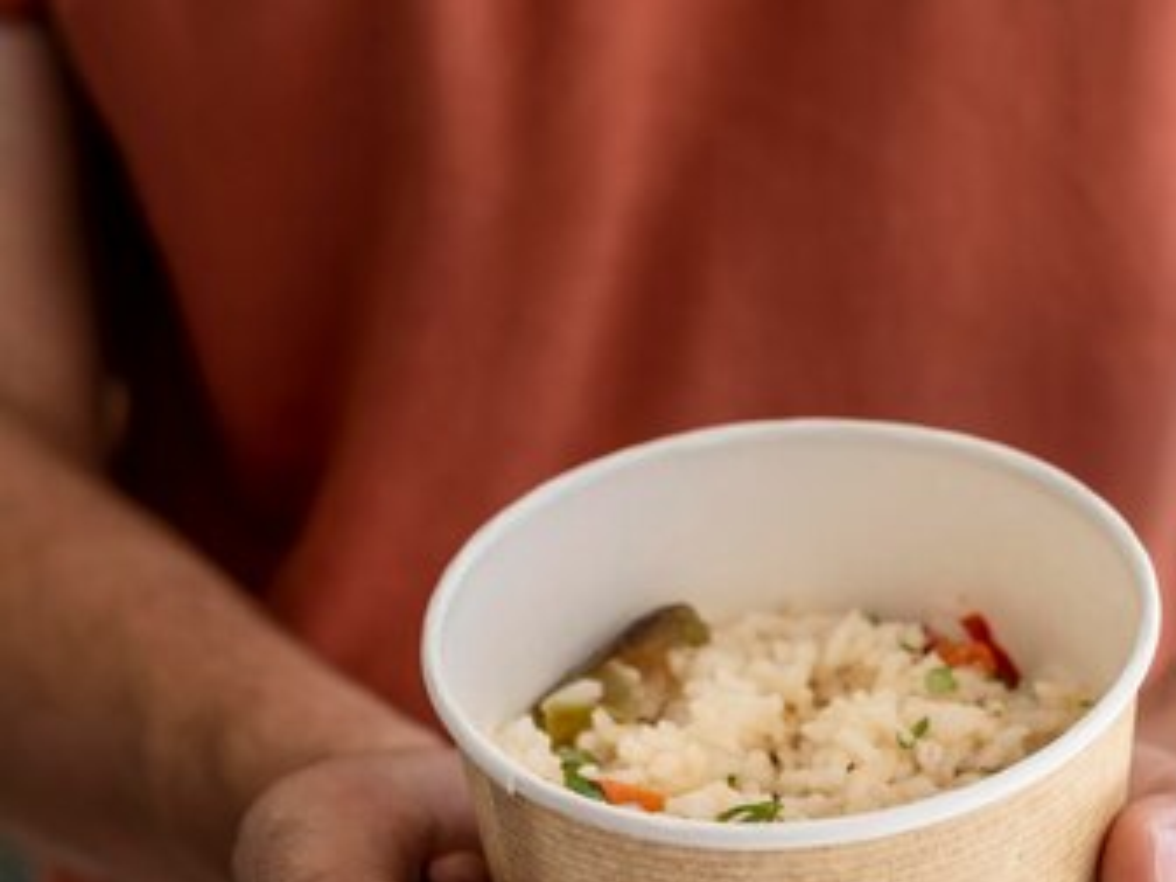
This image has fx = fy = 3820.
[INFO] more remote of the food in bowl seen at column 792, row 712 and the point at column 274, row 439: point at column 274, row 439
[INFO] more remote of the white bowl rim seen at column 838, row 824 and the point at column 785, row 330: point at column 785, row 330
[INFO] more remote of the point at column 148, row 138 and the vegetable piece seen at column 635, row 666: point at column 148, row 138
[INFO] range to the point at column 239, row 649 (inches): 27.9
